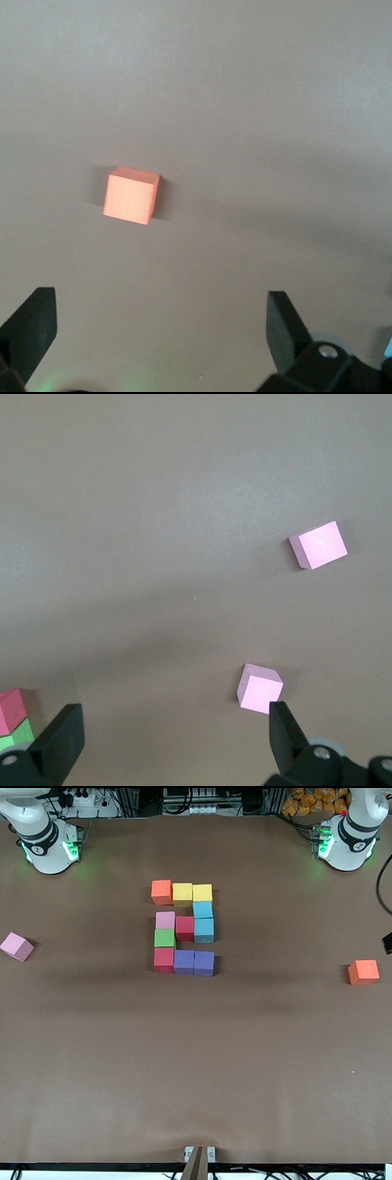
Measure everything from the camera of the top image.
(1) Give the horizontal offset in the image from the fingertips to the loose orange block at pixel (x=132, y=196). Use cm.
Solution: Left by 6.2 cm.
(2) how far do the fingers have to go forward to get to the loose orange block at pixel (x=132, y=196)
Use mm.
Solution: 328 mm.
